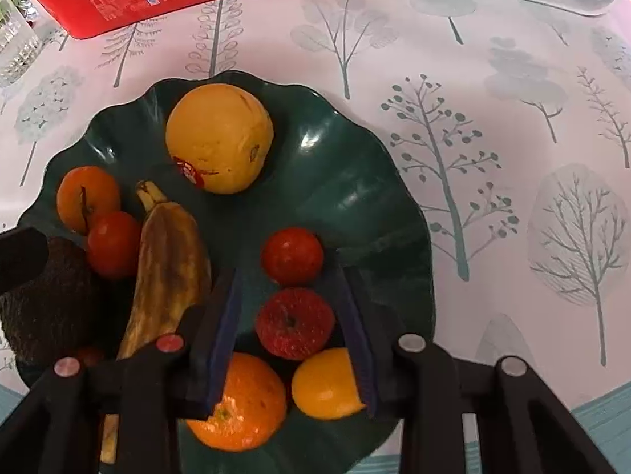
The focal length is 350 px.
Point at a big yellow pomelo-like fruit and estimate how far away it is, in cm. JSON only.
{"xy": [221, 138], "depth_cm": 15.4}
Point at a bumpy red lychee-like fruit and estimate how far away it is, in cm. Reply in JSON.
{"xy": [295, 322], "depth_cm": 13.5}
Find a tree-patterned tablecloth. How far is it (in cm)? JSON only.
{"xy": [545, 112], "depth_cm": 18.8}
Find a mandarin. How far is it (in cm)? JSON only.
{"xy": [88, 198], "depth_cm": 16.4}
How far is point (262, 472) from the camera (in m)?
0.12
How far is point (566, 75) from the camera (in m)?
0.20
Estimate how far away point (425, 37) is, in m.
0.22
